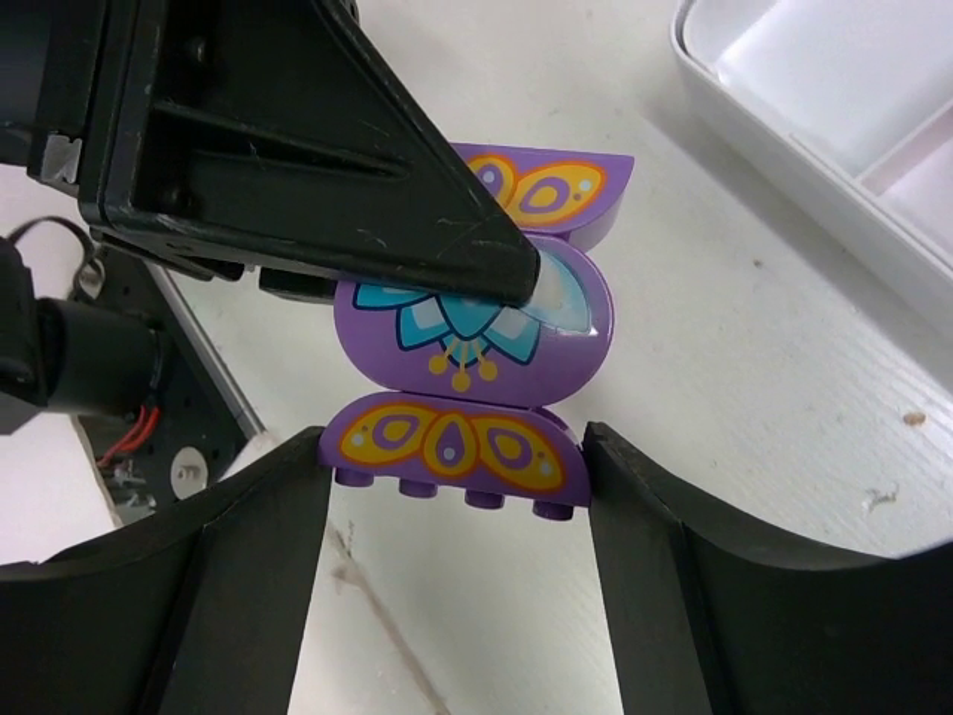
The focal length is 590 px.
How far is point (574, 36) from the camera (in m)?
0.257
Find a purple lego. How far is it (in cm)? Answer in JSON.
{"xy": [414, 341], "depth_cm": 12.9}
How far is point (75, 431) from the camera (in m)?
0.396
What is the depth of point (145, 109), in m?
0.109
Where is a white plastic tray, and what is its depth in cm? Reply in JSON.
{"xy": [828, 90], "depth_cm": 20.2}
